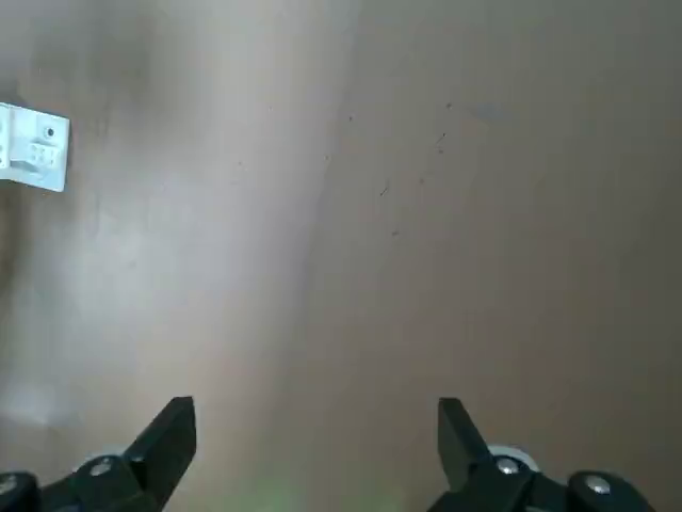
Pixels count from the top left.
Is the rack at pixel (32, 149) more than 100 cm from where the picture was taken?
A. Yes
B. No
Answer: B
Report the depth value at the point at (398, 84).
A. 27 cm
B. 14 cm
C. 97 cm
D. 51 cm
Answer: D
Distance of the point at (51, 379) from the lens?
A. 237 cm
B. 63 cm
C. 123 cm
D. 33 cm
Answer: B
